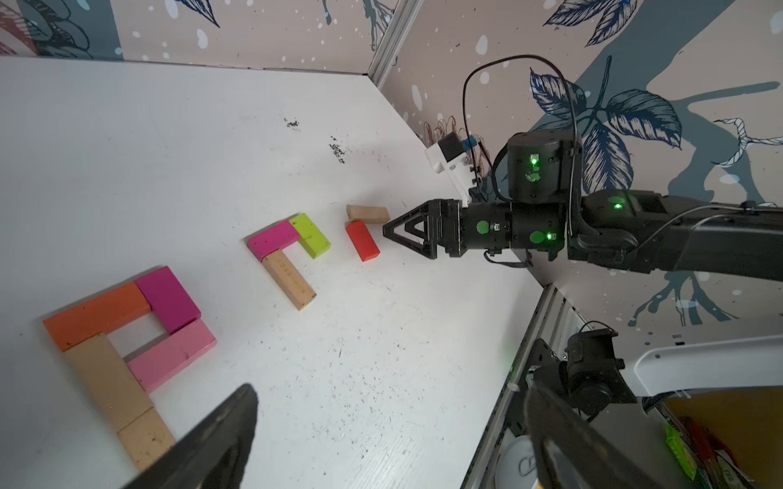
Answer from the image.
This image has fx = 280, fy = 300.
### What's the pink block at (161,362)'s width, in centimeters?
Just about 3.0 centimeters.

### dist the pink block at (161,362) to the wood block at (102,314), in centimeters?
Roughly 6.4 centimeters.

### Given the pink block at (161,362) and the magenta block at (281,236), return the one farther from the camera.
The magenta block is deeper.

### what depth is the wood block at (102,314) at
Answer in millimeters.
That's 239 millimeters.

